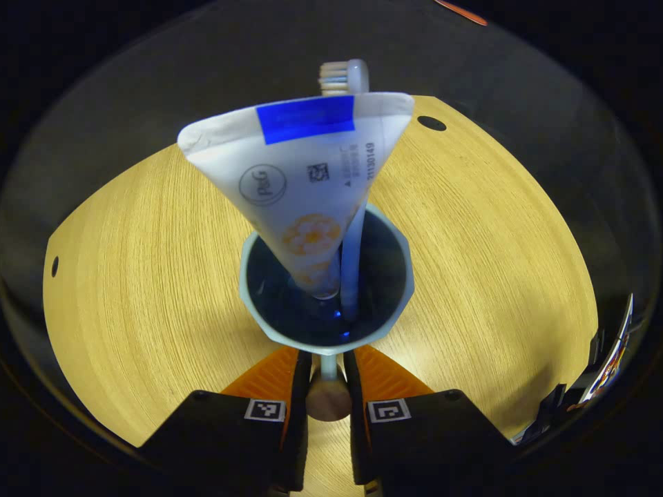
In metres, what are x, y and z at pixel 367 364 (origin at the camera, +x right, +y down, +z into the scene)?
(0.019, 0.069, 0.100)

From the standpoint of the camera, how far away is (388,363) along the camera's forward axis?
100mm

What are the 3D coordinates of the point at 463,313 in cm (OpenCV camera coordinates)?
(14.8, 8.2, 20.6)

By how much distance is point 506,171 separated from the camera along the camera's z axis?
290 mm

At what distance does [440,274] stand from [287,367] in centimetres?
19.4

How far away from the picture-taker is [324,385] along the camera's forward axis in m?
0.085

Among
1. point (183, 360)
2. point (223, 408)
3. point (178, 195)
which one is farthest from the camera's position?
point (178, 195)

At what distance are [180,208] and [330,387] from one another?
28.8 centimetres

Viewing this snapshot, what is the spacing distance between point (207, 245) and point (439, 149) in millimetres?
367

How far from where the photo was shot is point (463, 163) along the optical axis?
0.284 m

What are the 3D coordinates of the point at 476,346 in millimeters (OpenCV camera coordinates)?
(169, 126, 191)

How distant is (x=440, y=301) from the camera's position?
21.1 cm

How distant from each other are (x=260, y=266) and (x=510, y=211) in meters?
0.358

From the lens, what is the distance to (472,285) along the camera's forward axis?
0.218 m

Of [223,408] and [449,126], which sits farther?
[449,126]

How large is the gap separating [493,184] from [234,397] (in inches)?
16.24

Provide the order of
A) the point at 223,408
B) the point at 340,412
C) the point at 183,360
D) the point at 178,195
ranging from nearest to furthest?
the point at 223,408 → the point at 340,412 → the point at 183,360 → the point at 178,195

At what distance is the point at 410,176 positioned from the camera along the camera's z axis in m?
0.265

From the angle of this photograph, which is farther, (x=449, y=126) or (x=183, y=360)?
(x=449, y=126)

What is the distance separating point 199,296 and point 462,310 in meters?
0.293

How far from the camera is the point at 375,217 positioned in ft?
0.356

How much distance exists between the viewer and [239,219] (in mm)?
239

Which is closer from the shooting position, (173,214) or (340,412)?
(340,412)
